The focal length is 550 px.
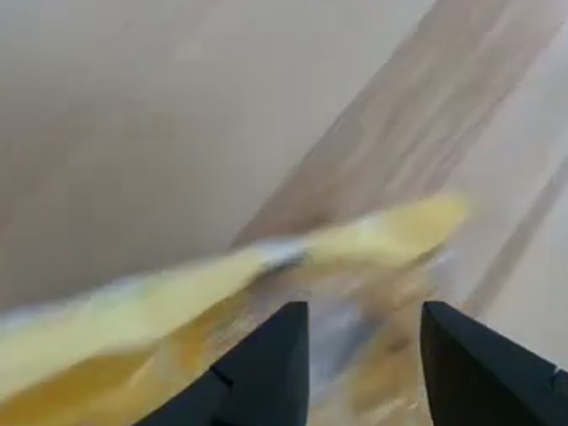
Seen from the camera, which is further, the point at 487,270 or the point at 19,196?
the point at 487,270

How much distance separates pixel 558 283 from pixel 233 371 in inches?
7.68

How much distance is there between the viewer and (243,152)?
134 millimetres

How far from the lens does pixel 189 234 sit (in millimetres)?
131

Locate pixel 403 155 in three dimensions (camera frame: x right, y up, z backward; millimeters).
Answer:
(36, 17, -162)

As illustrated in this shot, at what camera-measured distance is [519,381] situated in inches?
2.71

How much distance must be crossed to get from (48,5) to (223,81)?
0.126 feet

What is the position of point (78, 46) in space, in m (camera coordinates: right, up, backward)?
(-0.040, 0.033, -0.111)

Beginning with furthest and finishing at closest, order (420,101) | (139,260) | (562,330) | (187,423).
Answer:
1. (562,330)
2. (420,101)
3. (139,260)
4. (187,423)

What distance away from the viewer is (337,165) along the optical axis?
0.491 feet

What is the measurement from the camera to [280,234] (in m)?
0.145

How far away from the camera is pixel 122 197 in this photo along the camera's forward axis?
12.1 cm

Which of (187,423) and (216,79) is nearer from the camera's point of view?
(187,423)

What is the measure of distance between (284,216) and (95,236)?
48 millimetres

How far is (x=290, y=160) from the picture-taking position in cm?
14.1

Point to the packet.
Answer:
(160, 329)

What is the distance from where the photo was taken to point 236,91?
13.0 cm

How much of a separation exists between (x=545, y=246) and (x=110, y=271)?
169 millimetres
